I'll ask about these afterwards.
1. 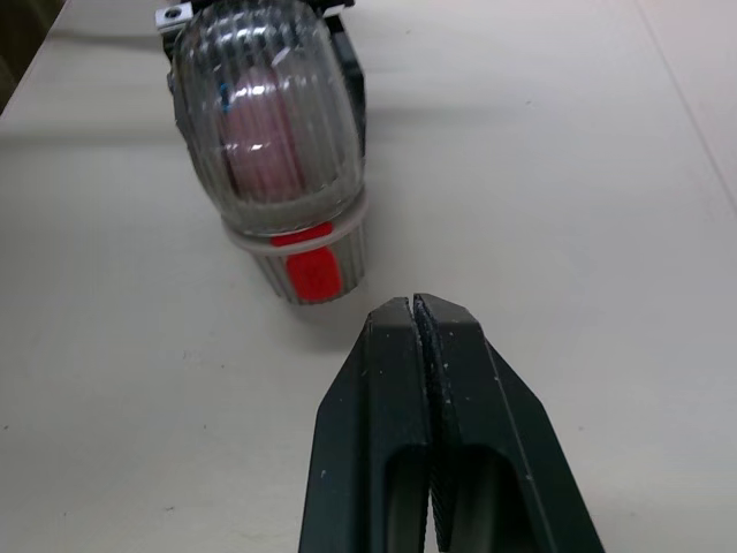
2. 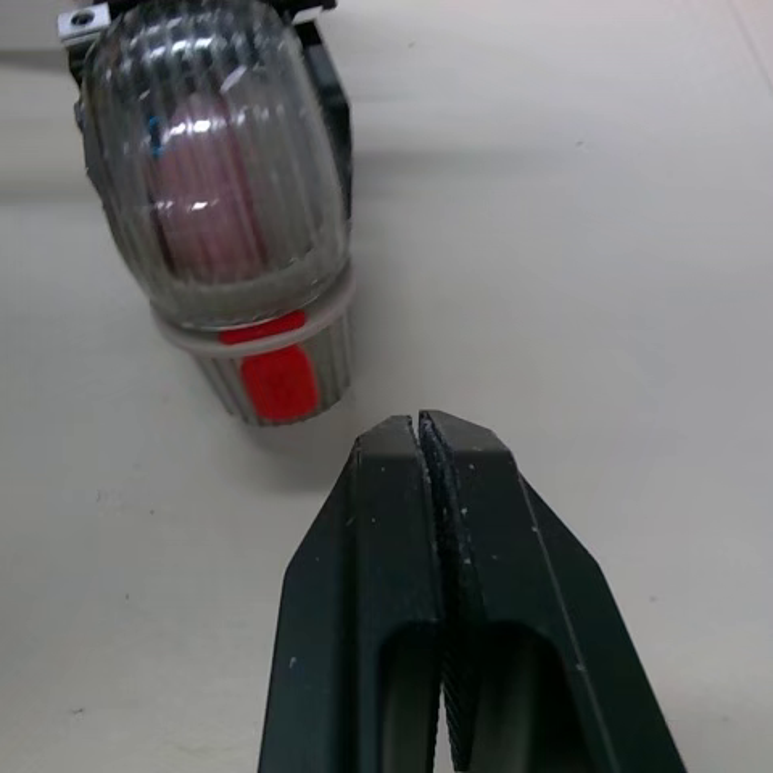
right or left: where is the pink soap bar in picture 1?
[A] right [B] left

B

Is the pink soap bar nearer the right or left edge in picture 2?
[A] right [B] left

B

